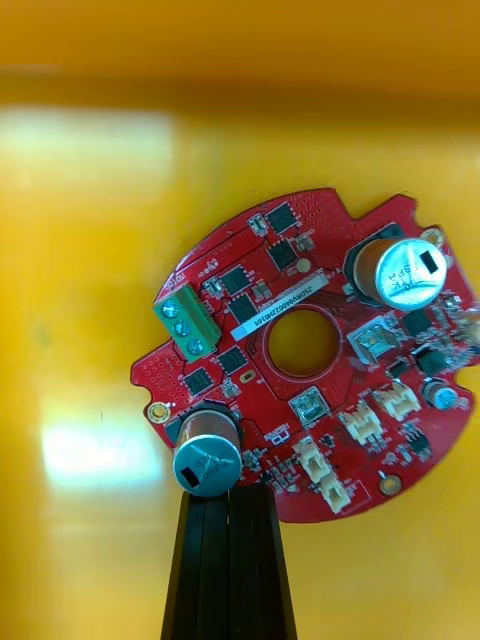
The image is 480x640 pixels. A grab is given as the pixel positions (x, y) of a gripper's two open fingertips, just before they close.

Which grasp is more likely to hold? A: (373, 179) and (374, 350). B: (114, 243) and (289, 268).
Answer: A

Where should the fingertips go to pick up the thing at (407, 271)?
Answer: [[361, 340], [417, 191]]

